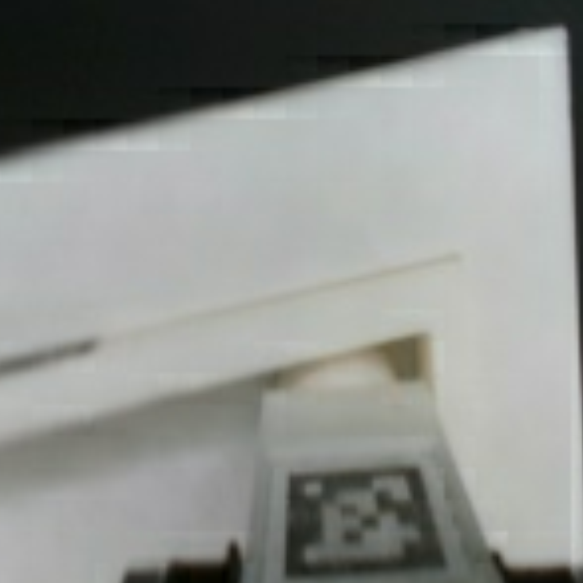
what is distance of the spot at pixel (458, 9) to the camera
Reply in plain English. Close to 133 millimetres.
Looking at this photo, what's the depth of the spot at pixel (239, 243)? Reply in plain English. Approximately 115 millimetres.
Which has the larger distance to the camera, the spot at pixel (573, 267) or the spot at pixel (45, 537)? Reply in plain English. I'd go with the spot at pixel (45, 537).
